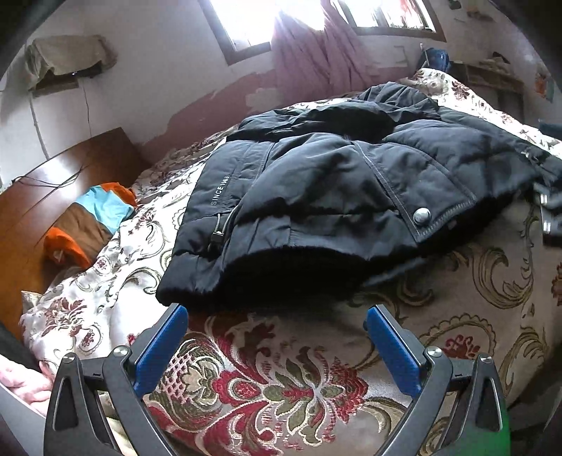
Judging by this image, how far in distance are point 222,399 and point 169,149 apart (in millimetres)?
1587

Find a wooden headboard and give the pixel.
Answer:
[52,196]

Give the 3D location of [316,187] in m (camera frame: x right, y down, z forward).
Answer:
(0.029, -0.042, 0.156)

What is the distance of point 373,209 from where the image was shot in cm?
14.5

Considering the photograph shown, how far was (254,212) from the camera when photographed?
15.0 centimetres

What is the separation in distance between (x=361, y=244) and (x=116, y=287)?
0.428 m

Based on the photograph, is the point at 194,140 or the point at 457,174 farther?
the point at 194,140

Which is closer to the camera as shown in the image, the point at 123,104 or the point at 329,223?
the point at 329,223

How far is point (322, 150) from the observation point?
192mm

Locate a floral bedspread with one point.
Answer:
(274, 378)

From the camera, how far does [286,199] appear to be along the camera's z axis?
15.0cm

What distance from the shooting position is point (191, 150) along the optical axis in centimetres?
106.4

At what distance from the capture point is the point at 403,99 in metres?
0.358

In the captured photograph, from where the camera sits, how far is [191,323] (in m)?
0.147

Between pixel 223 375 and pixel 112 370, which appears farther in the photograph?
pixel 223 375

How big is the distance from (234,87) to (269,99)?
0.241 meters

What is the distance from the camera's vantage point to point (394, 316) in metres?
0.135

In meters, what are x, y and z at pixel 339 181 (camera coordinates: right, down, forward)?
(0.049, -0.048, 0.160)

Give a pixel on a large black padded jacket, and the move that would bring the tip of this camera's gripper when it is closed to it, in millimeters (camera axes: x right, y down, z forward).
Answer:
(337, 189), offset (46, -76, 26)

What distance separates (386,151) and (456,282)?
0.144 m
